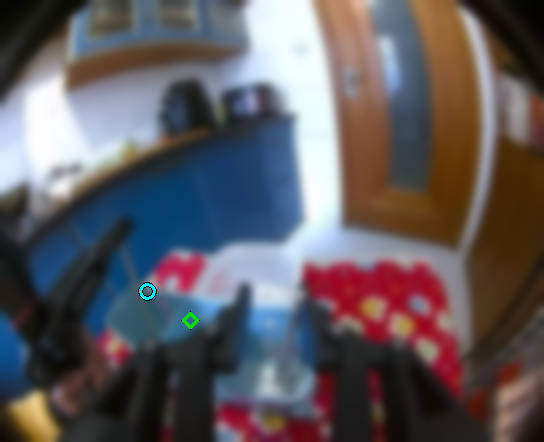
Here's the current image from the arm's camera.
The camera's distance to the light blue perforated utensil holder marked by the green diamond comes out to 185 mm.
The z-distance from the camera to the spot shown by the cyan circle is 187 mm.
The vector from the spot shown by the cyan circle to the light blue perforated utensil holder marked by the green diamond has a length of 57 mm.
